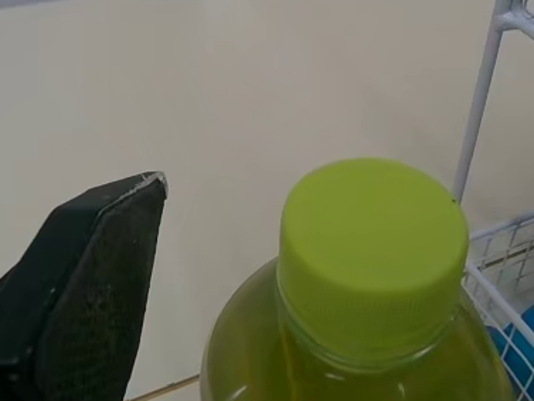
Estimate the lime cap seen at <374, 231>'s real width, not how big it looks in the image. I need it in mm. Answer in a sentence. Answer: To fit around the lime cap seen at <374, 231>, the fingers should spread 26 millimetres.
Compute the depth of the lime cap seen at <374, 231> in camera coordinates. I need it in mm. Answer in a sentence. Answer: The range from the camera to the lime cap seen at <374, 231> is 79 millimetres.
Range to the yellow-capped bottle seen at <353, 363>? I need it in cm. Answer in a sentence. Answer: The camera is separated from the yellow-capped bottle seen at <353, 363> by 8.1 centimetres.
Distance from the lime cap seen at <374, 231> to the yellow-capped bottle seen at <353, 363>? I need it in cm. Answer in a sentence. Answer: A straight line from the yellow-capped bottle seen at <353, 363> to the lime cap seen at <374, 231> would be 2.0 centimetres long.
